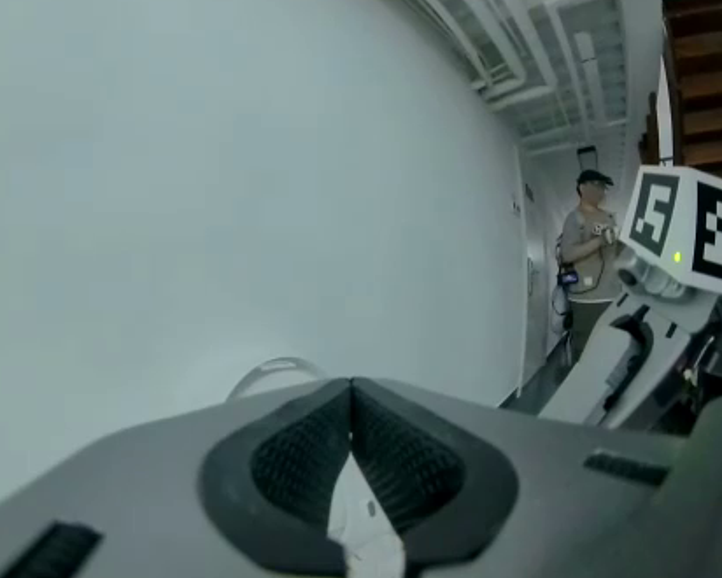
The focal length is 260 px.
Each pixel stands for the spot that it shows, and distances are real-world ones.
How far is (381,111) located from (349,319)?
2.152ft

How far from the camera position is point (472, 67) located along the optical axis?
1.213 metres

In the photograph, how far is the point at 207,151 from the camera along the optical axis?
1.366 ft

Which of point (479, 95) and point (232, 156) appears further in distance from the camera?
point (479, 95)

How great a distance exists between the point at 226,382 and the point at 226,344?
7.8cm

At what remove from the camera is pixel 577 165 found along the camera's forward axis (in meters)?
2.258

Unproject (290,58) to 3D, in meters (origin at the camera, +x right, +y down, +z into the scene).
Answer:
(-0.176, -0.581, 0.504)

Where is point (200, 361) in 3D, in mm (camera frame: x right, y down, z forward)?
(-296, 144, 445)

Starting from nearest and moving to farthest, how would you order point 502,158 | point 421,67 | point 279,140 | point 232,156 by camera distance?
point 232,156 < point 279,140 < point 421,67 < point 502,158

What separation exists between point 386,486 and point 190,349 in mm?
469

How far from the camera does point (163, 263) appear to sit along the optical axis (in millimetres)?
391

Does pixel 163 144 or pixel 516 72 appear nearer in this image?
pixel 163 144

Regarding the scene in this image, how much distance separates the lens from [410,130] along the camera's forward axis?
0.835 metres

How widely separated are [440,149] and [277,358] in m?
0.981

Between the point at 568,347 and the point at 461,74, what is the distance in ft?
11.560

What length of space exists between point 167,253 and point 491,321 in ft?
4.660

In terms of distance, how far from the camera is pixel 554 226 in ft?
9.117

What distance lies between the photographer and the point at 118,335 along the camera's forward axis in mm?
347

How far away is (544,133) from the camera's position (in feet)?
5.942

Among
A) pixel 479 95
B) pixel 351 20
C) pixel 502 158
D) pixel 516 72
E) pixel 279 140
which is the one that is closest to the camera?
pixel 279 140

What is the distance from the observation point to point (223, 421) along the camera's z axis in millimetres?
74

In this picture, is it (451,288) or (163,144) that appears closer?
(163,144)

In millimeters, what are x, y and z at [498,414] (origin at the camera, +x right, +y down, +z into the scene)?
(46, 43, 82)
